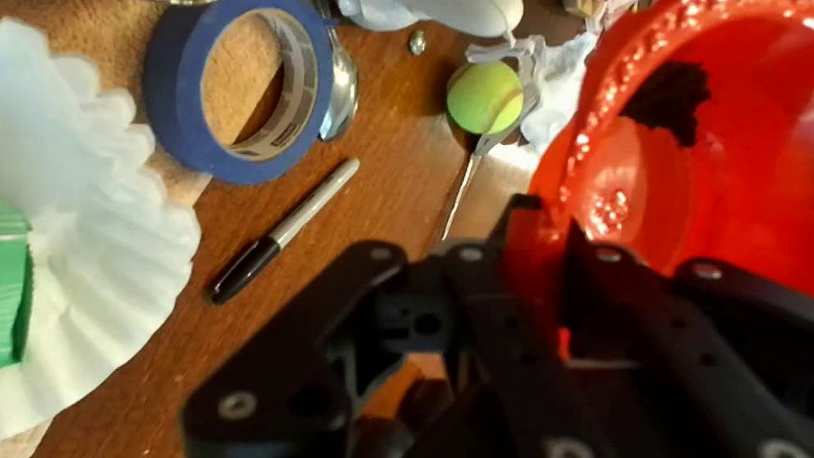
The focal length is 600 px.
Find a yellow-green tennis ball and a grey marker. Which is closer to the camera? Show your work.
Yellow-green tennis ball: pixel (485, 97), depth ≈ 48.2 cm
Grey marker: pixel (289, 229), depth ≈ 38.1 cm
Compare the depths: 38.1 < 48.2
Answer: grey marker
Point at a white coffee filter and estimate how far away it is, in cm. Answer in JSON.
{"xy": [112, 229], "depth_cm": 26.3}
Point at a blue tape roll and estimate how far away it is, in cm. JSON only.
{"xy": [175, 90], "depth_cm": 27.1}
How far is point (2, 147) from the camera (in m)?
0.225
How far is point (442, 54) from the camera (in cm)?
48.6
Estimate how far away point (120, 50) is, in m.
0.268
